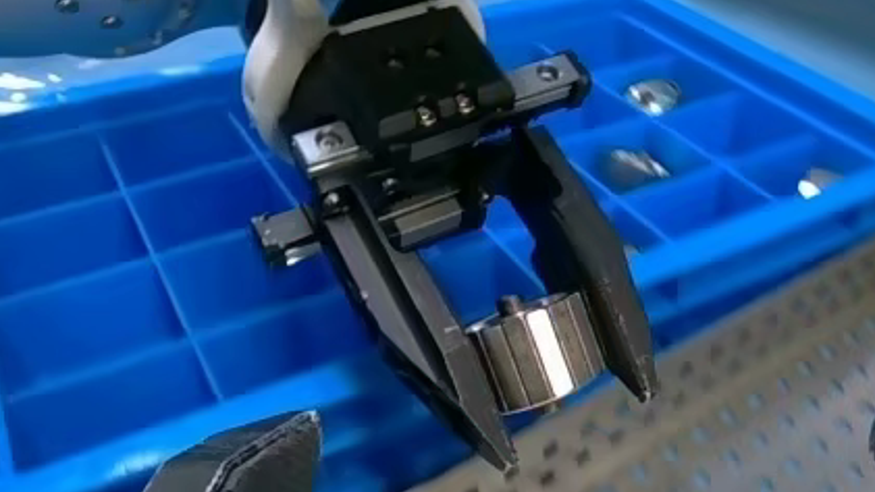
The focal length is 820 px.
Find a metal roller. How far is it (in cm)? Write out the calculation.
Pixel: (541, 351)
Edges: (488, 368), (588, 324)
Apparent size = sqrt((588 - 488)^2 + (368 - 324)^2) = 109 px
Real size ≈ 2.8 cm
Distance from the camera = focal length * real size / apparent size = 820 * 2.8 / 109 = 21.1 cm
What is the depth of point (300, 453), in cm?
9.6
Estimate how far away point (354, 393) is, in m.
0.214
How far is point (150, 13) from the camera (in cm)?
23.3
